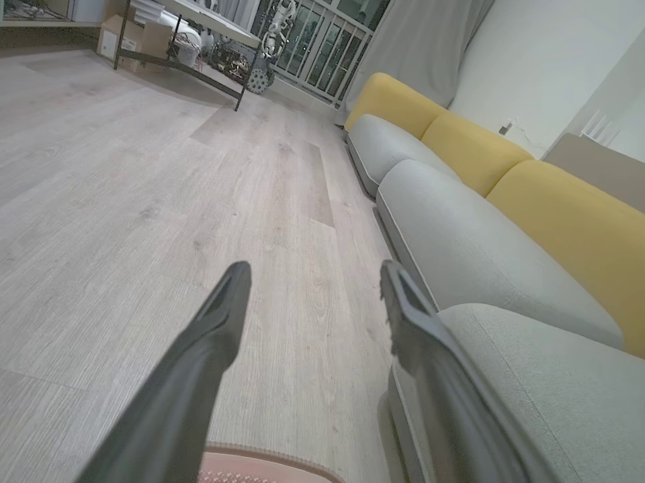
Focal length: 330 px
Q: Am I right that pixel (x=488, y=27) is closer to the camera than pixel (x=87, y=41), or not? Return a boolean.
A: false
Q: Seen from the camera, which is farther off, pixel (x=151, y=182) or pixel (x=384, y=204)?
A: pixel (x=384, y=204)
Q: how far apart pixel (x=488, y=27) and pixel (x=384, y=204)
Report lengths in feet.
A: roughly 9.5 feet
Q: Tell me how far into the scene pixel (x=351, y=119) sits, measured from the camera. Report lengths in feet.
A: roughly 9.8 feet
